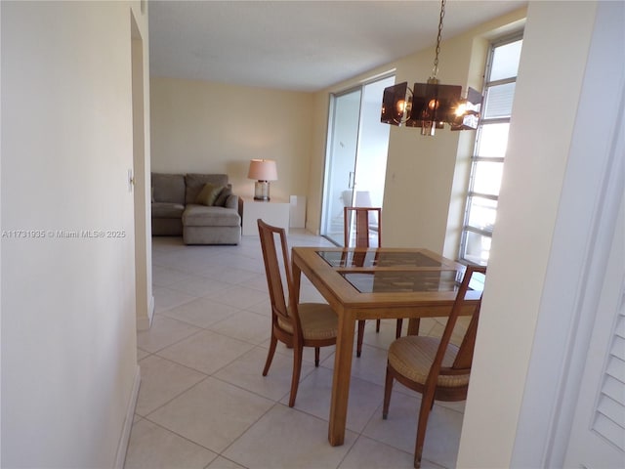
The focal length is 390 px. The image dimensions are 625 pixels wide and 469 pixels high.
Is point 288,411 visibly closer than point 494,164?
Yes

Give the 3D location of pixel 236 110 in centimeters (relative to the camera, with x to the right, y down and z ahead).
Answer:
(-129, -210, 664)

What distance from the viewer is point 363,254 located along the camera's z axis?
2682 millimetres

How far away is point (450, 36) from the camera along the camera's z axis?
3.37 metres

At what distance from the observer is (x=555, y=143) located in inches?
29.7

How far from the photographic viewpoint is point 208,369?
7.91ft

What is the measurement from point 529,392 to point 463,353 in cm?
87

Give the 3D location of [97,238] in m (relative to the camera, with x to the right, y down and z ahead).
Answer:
(-0.68, 0.01, 1.23)

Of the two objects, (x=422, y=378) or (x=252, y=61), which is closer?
(x=422, y=378)

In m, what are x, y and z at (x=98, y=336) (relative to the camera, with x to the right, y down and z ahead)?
(-0.69, 0.33, 1.25)

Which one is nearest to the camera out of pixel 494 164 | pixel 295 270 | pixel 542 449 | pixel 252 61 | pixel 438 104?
pixel 542 449

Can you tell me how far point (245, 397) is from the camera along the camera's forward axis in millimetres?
2162

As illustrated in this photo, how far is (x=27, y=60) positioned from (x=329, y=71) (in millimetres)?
4750

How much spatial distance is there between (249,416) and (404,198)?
2.88 metres

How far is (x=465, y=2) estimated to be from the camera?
264cm

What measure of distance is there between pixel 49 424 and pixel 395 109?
6.71 ft

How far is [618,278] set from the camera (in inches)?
28.5

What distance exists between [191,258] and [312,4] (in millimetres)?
3213

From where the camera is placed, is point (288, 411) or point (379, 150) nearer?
point (288, 411)

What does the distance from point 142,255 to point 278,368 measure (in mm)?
1267

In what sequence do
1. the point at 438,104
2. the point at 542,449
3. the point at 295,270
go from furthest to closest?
the point at 295,270 > the point at 438,104 > the point at 542,449

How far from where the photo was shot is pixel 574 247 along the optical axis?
0.75 m

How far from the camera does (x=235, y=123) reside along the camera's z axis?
6676 mm
